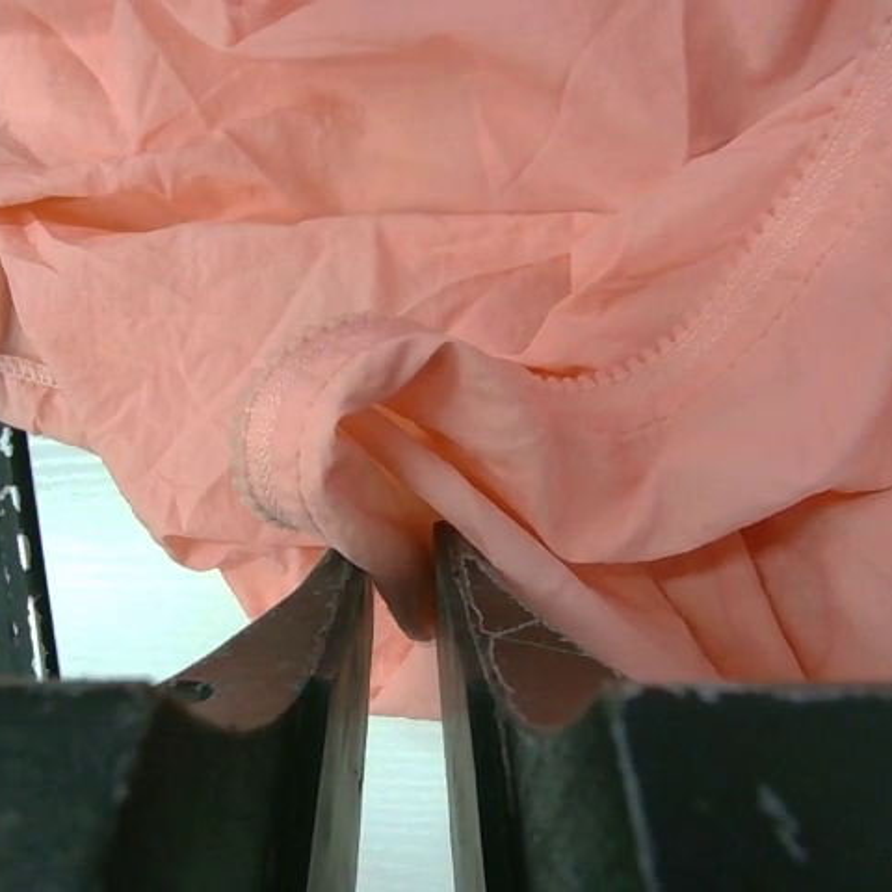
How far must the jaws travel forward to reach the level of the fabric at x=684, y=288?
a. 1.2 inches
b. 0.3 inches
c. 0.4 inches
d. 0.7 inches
a

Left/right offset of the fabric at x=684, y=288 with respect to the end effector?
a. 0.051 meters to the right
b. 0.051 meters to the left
a

